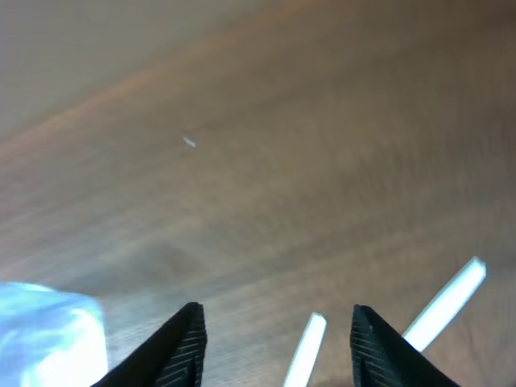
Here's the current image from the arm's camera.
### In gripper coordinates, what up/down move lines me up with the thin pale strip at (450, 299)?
Down 7.6 centimetres.

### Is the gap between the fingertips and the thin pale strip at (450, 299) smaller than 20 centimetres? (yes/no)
Yes.

